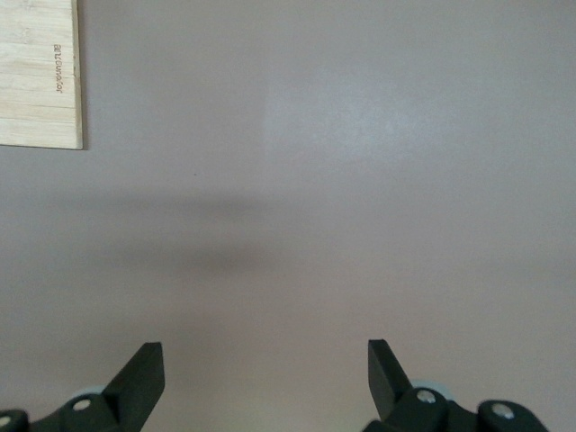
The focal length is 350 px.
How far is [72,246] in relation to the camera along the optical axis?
593 mm

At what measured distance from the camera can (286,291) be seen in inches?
23.84

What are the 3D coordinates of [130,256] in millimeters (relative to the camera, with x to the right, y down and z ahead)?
(-274, 68, 597)

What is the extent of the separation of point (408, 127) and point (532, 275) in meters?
0.339

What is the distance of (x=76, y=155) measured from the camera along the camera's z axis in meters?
0.566

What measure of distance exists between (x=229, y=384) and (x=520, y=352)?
0.531 m

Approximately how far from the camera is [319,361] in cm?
62.9

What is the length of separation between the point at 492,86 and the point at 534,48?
80mm

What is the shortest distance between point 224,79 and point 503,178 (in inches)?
18.85

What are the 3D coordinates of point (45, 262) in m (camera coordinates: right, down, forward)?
(-0.425, 0.078, 0.598)

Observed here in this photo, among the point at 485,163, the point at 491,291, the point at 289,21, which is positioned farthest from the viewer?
the point at 491,291

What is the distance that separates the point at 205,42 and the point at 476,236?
1.773 feet

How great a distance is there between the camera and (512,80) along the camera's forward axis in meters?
0.540

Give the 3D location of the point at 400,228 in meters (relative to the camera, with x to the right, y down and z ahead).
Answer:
(0.186, 0.018, 0.584)

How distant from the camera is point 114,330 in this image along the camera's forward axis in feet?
2.038

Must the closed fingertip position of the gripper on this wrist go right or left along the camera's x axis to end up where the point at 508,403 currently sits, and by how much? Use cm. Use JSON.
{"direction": "right", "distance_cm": 7.2}

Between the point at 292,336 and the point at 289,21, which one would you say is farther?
the point at 292,336

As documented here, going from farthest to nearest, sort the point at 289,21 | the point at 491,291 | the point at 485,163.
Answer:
1. the point at 491,291
2. the point at 485,163
3. the point at 289,21

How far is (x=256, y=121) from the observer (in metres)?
0.555

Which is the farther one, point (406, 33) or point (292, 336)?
point (292, 336)

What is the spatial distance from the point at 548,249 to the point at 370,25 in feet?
1.560

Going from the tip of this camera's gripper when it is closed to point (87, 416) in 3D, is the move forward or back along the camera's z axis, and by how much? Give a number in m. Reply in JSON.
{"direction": "back", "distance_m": 0.066}

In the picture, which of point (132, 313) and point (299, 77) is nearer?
point (299, 77)

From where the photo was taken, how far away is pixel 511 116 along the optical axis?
55.0 cm

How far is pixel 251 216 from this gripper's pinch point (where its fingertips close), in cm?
42.7

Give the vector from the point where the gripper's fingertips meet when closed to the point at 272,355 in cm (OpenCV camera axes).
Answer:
(-2.2, 18.9, 46.3)

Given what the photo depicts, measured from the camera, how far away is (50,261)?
598 millimetres
